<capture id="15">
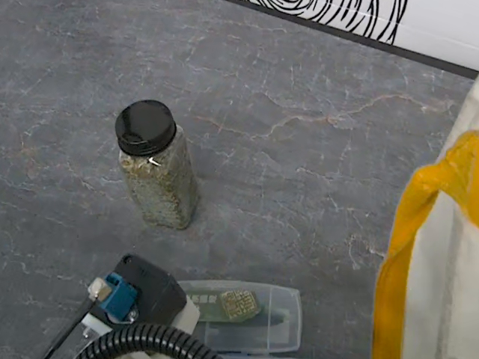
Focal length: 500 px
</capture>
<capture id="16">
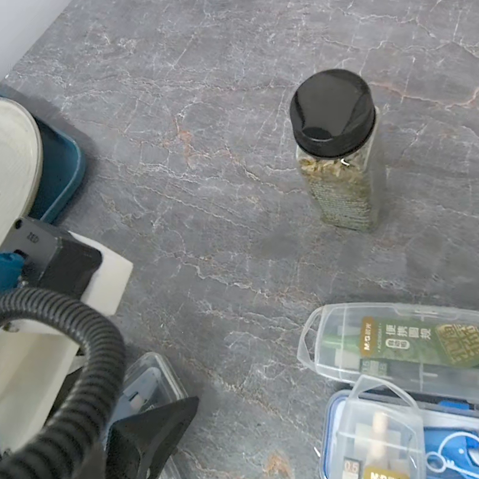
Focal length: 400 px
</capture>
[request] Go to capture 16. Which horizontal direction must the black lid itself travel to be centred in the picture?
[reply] left
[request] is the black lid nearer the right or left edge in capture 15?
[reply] left
